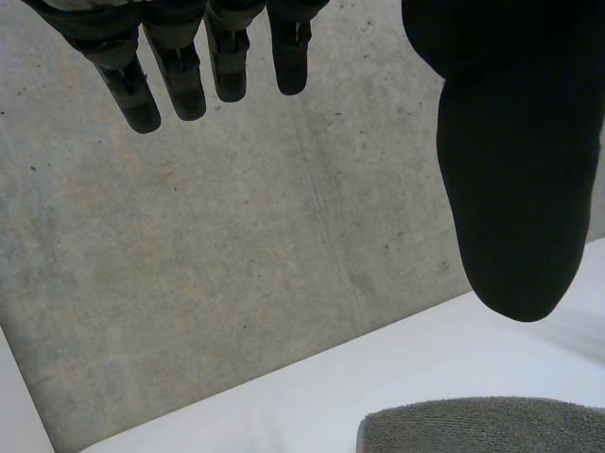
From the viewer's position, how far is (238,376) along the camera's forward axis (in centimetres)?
68.0

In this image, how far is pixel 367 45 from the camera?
0.697 m

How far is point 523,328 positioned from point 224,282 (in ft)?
1.678

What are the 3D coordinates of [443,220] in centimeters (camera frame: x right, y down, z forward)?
(28.8, -1.9, 75.9)

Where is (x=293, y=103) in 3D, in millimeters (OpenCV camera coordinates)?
(-18, -230, 672)

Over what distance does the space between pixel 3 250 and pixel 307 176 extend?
51.1cm

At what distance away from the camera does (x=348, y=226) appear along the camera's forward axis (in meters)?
0.712

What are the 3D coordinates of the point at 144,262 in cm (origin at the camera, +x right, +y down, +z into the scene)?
(-27.2, 5.7, 63.1)

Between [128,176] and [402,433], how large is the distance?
548 mm

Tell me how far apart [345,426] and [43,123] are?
645 mm

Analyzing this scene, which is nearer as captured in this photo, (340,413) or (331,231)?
(340,413)

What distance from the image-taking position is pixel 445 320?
0.700 meters

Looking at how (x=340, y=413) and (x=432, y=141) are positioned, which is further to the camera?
(x=432, y=141)

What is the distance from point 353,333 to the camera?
72.6 cm

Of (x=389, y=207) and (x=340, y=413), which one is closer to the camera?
(x=340, y=413)

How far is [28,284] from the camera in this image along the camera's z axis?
593 millimetres

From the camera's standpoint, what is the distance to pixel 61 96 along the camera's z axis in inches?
23.12

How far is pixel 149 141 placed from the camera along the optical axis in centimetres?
62.1

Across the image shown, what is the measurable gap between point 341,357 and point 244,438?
0.220 metres

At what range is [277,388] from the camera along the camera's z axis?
0.628m

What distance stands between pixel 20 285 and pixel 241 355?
1.247ft
